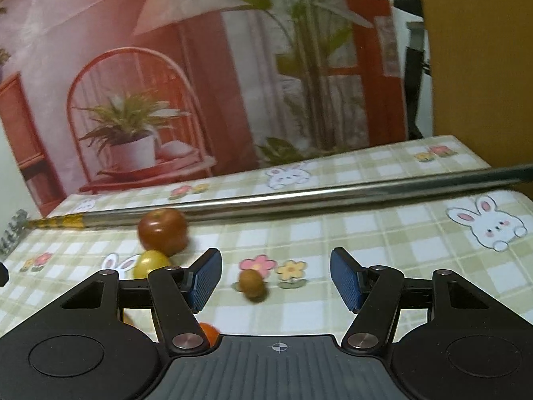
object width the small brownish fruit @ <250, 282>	2.4 cm
